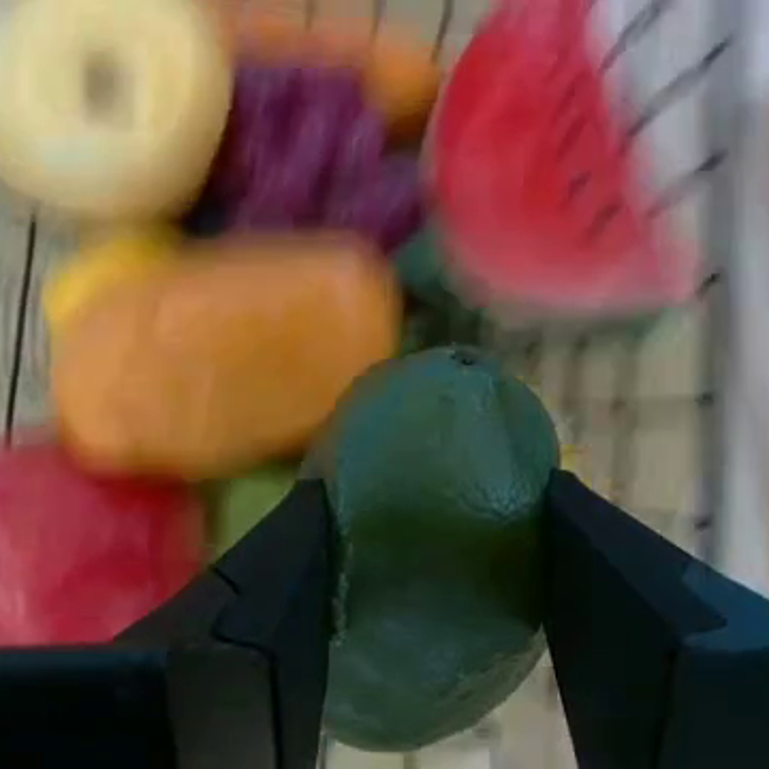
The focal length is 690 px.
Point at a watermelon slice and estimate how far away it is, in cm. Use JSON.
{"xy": [558, 244], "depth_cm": 18.8}
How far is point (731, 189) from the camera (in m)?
0.297
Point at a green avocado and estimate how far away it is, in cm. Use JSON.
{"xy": [434, 458], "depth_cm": 9.2}
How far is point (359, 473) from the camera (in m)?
0.092
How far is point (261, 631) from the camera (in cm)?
6.2
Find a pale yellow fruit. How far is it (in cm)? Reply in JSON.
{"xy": [99, 75], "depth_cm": 18.5}
